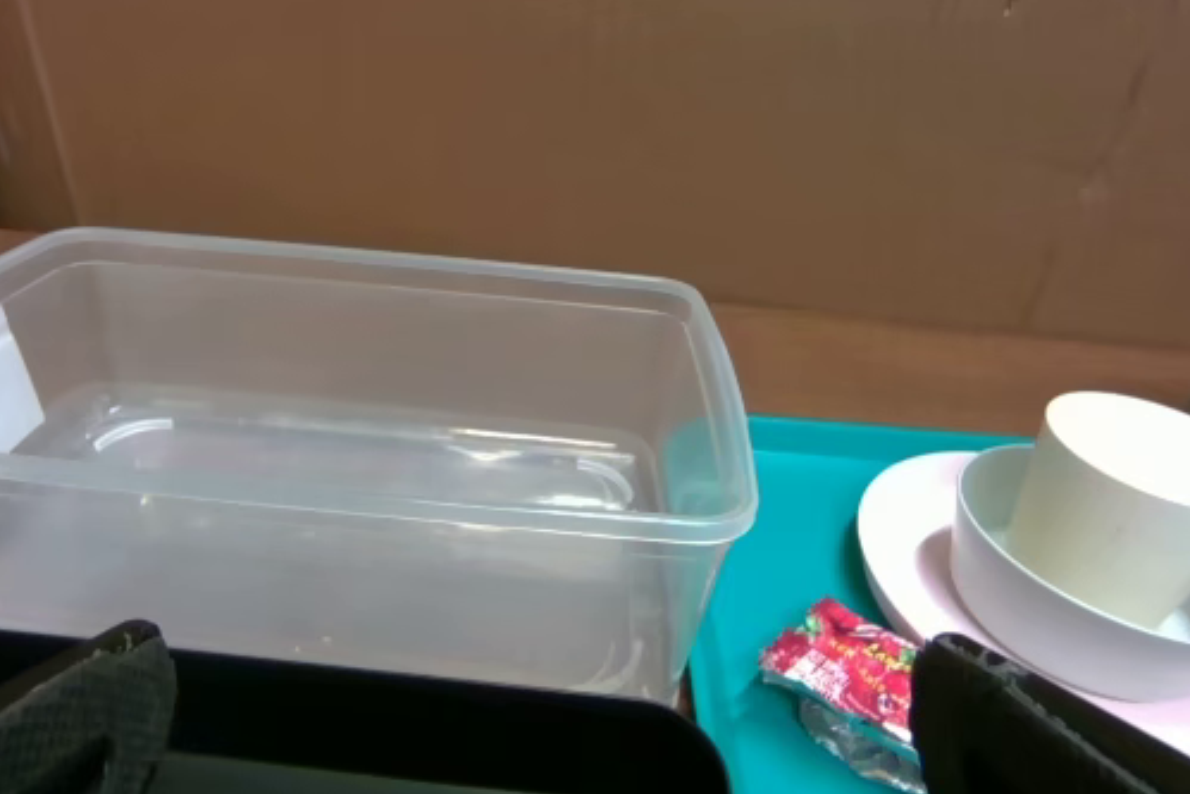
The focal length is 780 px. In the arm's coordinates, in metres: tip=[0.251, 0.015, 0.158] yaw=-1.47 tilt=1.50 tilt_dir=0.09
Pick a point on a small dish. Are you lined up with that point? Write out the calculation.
Small dish: at (1124, 661)
Where the gripper would land if lowered straight down: below the image
Error right in the image ~ 0.223 m
Error up in the image ~ 0.125 m
Image right, in the arm's axes = (cos(yaw), sin(yaw)) = (cos(-1.47), sin(-1.47)) = (0.101, -0.995)
Image up, in the arm's axes = (-sin(yaw), cos(yaw)) = (0.995, 0.101)
Move = error right * image right + error up * image up = 0.223 * (0.101, -0.995) + 0.125 * (0.995, 0.101) = (0.147, -0.209) m
Target = tip + move = (0.251, 0.015) + (0.147, -0.209) = (0.398, -0.194) m
Length of the move = sqrt(0.147**2 + (-0.209)**2) = 0.256 m
Lined up (within 0.02 m)? 0.256 >= 0.02, so no
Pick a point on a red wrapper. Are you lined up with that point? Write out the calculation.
Red wrapper: at (838, 654)
Where the gripper would land if lowered straight down: below the image
Error right in the image ~ 0.125 m
Error up in the image ~ 0.136 m
Image right, in the arm's axes = (cos(yaw), sin(yaw)) = (cos(-1.47), sin(-1.47)) = (0.101, -0.995)
Image up, in the arm's axes = (-sin(yaw), cos(yaw)) = (0.995, 0.101)
Move = error right * image right + error up * image up = 0.125 * (0.101, -0.995) + 0.136 * (0.995, 0.101) = (0.148, -0.111) m
Target = tip + move = (0.251, 0.015) + (0.148, -0.111) = (0.399, -0.096) m
Length of the move = sqrt(0.148**2 + (-0.111)**2) = 0.185 m
Lined up (within 0.02 m)? 0.185 >= 0.02, so no
